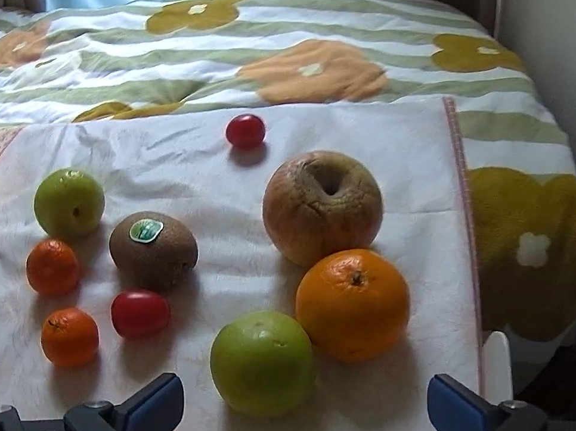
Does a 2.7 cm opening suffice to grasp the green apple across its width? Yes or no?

No

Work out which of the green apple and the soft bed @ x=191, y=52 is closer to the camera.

The green apple

